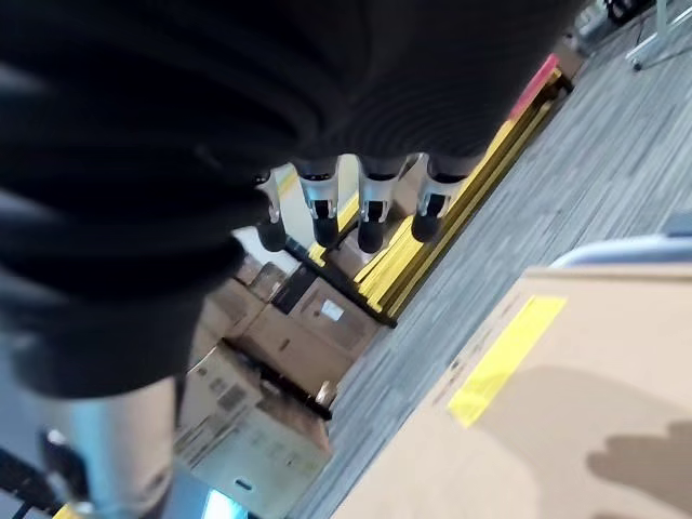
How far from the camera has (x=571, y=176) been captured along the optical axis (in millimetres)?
1266

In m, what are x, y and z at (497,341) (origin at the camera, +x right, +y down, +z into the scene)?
(0.133, 0.051, 0.271)

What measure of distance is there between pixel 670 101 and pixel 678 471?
155.0cm

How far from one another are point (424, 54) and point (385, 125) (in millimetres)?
21

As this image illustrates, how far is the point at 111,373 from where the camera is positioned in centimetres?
6.1

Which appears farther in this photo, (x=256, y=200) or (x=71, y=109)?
(x=256, y=200)

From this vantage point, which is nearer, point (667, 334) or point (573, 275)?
point (667, 334)

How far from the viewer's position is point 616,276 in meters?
0.221

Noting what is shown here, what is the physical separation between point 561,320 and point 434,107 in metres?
0.218

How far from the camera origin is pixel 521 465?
187mm

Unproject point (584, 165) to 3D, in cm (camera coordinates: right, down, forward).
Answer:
(93.2, -40.4, 124.9)

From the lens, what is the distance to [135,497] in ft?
0.275

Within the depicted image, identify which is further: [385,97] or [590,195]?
[590,195]

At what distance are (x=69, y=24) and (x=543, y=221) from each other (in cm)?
141.3

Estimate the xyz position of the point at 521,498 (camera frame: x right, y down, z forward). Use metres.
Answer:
(0.099, 0.114, 0.175)

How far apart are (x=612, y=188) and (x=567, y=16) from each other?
1.313 meters

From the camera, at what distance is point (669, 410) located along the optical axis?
15.0cm

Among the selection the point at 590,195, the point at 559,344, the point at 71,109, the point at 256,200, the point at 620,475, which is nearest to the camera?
the point at 71,109

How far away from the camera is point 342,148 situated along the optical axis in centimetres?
9.0

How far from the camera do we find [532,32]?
0.061 meters

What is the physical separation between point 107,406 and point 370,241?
0.146 meters

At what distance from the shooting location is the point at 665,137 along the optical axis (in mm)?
1026

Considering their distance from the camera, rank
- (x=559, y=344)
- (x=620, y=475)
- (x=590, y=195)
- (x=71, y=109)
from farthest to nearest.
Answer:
(x=590, y=195), (x=559, y=344), (x=620, y=475), (x=71, y=109)
